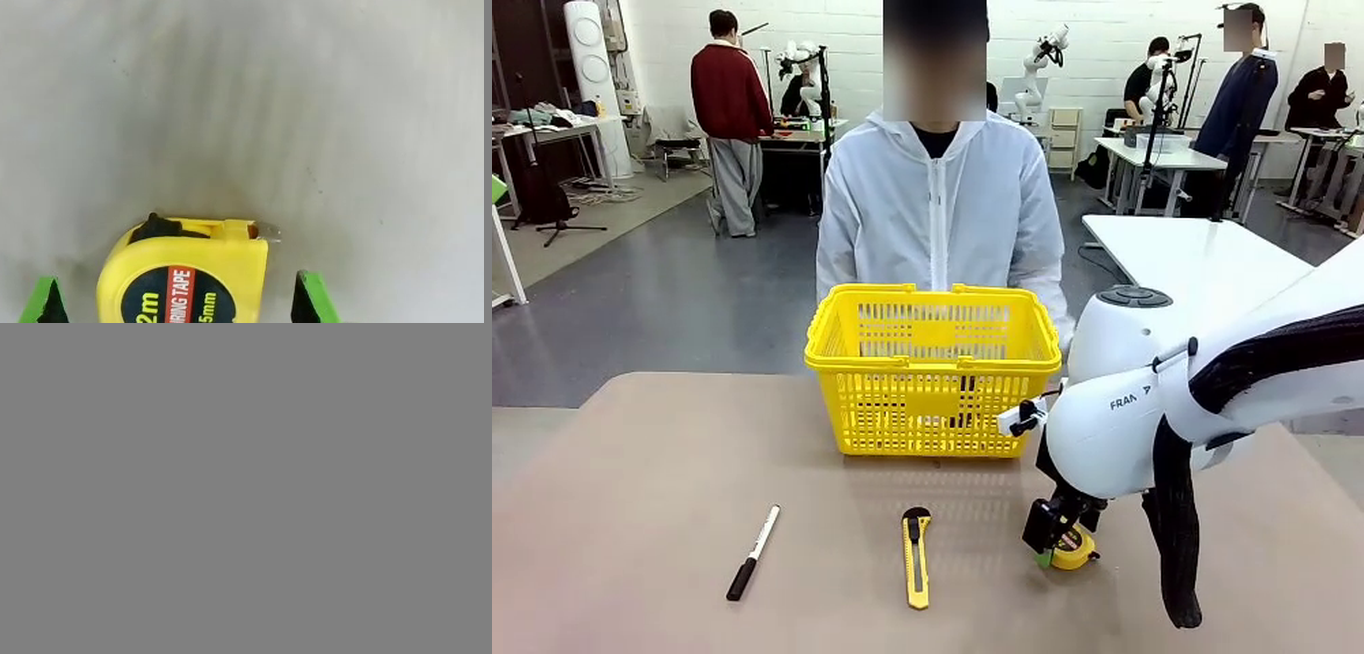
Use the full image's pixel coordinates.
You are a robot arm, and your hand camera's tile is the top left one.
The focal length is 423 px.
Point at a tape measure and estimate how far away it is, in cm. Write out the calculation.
Pixel: (183, 295)
Edge pixels: (98, 288), (260, 299)
Size in pixels = sqrt((260 - 98)^2 + (299 - 288)^2) = 162 px
Actual size ≈ 5.5 cm
Depth = focal length * actual size / size in pixels = 423 * 5.5 / 162 = 14.4 cm
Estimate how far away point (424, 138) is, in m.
0.14
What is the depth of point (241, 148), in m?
0.14
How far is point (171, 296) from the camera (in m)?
0.13
